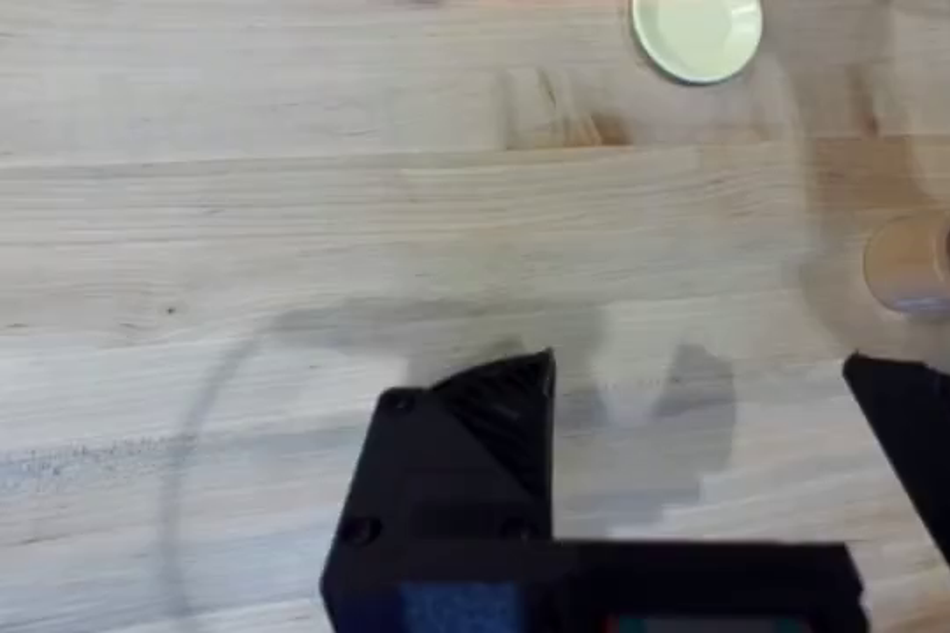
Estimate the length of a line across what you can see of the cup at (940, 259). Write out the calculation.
Real size ~ 5.5 cm
Edge pixels: (932, 211), (949, 308)
Apparent size = sqrt((949 - 932)**2 + (308 - 211)**2) = 98 px
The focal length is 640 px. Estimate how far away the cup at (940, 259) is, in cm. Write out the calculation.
Depth = focal length * real size / apparent size = 640 * 5.5 / 98 = 35.9 cm
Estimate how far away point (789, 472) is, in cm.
38.5
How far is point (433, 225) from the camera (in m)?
0.349
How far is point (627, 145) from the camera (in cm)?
37.2
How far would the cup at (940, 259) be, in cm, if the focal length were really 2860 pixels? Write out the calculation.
Depth = focal length * real size / apparent size = 2860 * 5.5 / 98 = 160.5 cm
